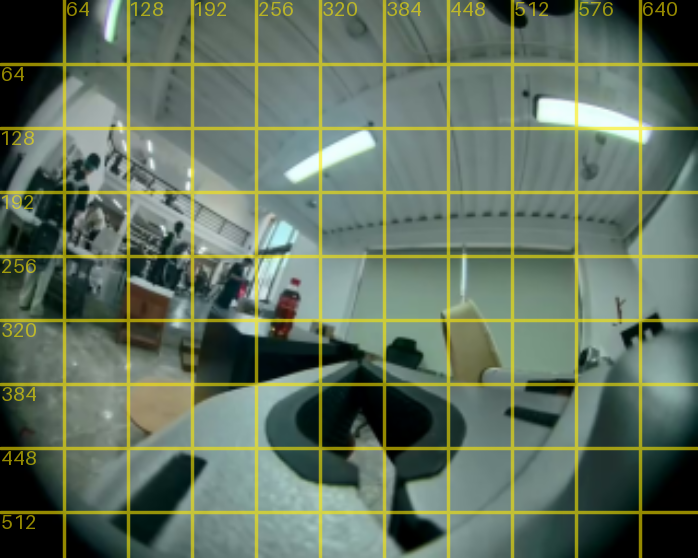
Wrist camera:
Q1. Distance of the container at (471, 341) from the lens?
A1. 0.16 meters.

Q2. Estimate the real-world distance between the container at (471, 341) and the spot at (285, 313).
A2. 0.41 meters.

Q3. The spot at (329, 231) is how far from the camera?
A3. 3.54 meters.

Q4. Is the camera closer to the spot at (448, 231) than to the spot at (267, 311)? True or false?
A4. True.

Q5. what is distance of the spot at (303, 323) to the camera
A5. 3.07 meters.

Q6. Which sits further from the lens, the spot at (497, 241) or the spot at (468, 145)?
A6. The spot at (497, 241).

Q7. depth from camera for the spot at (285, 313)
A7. 0.42 meters.

